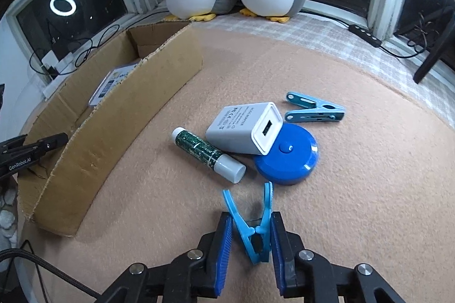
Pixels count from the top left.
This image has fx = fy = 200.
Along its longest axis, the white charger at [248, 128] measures 0.053 m.
